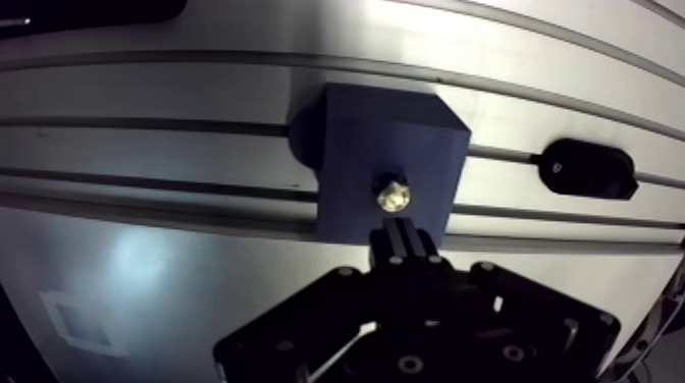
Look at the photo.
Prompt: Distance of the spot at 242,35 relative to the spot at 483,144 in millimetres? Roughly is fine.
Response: About 183 mm, straight-line.

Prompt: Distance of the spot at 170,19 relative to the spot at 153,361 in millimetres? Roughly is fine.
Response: About 355 mm, straight-line.

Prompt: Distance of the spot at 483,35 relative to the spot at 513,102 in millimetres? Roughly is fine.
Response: About 54 mm, straight-line.

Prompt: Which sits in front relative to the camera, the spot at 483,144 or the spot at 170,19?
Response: The spot at 170,19 is closest.

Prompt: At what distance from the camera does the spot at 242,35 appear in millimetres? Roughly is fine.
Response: Somewhere near 230 mm.

